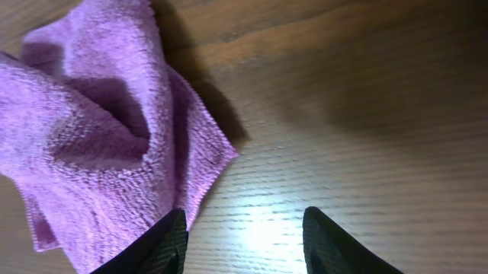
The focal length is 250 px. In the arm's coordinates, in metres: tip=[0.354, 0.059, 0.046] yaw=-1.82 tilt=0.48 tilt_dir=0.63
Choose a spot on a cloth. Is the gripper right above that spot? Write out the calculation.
Cloth: at (117, 151)
Spot straight below the gripper: (278, 181)
Gap right in the image ≈ -0.094 m
Gap up in the image ≈ 0.016 m
Image right, in the arm's axes = (cos(yaw), sin(yaw)) = (cos(-1.82), sin(-1.82)) = (-0.247, -0.969)
Image up, in the arm's axes = (-sin(yaw), cos(yaw)) = (0.969, -0.247)
Move = gap right × image right + gap up × image up = -0.094 × (-0.247, -0.969) + 0.016 × (0.969, -0.247) = (0.039, 0.087) m
New position = tip + move = (0.354, 0.059) + (0.039, 0.087) = (0.393, 0.146) m
Distance to move = √(0.039² + 0.087²) = 0.095 m
Lined up (within 0.02 m)? 0.095 ≥ 0.02, so no
